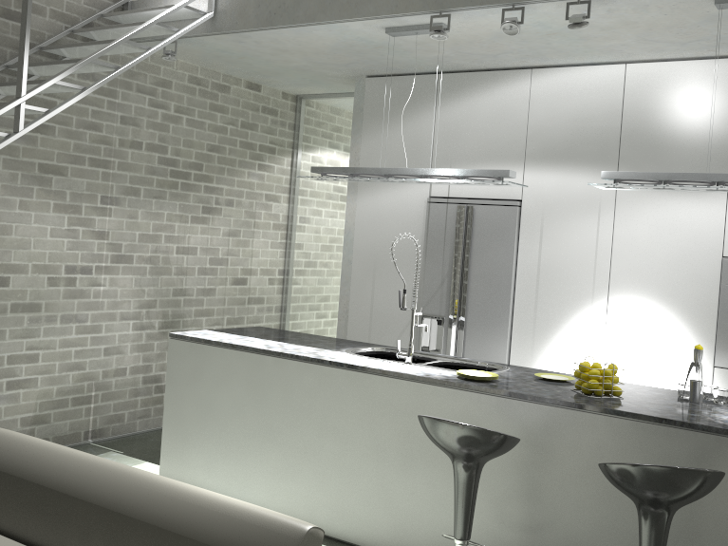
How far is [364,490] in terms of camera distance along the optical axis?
179 inches

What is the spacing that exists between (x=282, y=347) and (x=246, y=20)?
7.22 ft

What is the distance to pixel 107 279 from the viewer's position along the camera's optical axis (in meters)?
6.29

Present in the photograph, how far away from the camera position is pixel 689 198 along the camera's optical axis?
216 inches

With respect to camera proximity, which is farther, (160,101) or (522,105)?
(160,101)

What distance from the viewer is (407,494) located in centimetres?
441

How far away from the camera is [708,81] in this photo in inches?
213

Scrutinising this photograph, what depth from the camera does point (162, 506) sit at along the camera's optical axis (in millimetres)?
3035

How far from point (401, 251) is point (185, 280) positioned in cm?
183

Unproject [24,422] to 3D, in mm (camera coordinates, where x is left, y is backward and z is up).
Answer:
(2339, -5785, -1025)

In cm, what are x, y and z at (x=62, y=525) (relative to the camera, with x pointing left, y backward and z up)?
(115, -323, -96)

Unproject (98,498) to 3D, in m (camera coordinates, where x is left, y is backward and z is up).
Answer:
(1.00, -3.18, -0.85)

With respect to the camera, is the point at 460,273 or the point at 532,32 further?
the point at 460,273

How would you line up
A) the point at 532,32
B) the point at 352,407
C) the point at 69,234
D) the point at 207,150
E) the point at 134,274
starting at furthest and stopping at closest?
1. the point at 207,150
2. the point at 134,274
3. the point at 69,234
4. the point at 532,32
5. the point at 352,407

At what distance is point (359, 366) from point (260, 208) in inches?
136

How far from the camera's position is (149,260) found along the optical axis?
662cm

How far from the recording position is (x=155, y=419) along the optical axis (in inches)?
269

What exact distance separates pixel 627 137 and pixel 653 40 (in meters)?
0.76

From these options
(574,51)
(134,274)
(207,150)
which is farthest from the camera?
(207,150)

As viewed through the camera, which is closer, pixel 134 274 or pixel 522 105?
pixel 522 105

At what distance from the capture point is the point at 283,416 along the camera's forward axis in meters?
4.85

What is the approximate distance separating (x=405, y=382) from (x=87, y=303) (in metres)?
2.86

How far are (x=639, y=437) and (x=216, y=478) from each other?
256cm
